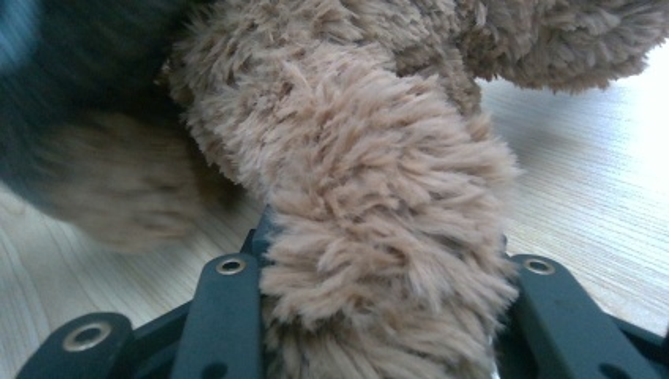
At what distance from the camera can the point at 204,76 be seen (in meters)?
0.093

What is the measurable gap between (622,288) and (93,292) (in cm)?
22.8

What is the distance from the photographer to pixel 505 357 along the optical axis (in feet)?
0.216

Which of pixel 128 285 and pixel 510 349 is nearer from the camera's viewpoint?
pixel 510 349

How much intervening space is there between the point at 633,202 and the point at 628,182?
1.2cm

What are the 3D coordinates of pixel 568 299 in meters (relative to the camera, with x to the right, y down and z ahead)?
(0.043, 0.020, 0.062)

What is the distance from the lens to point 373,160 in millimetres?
71

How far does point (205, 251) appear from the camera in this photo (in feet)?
0.564

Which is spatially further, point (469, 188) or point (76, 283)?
point (76, 283)

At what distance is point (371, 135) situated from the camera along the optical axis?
0.240ft

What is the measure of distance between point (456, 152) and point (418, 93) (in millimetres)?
16

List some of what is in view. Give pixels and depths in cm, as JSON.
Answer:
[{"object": "pale wood tabletop", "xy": [583, 196], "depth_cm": 14.7}, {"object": "teddy bear", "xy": [379, 182], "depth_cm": 6.9}]

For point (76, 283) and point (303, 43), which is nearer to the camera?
point (303, 43)

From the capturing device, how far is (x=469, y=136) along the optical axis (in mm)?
75

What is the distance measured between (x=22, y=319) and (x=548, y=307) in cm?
22.5

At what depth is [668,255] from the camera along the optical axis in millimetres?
123

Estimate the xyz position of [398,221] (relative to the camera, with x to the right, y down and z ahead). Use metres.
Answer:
(0.012, 0.006, 0.065)

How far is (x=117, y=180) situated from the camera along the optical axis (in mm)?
123
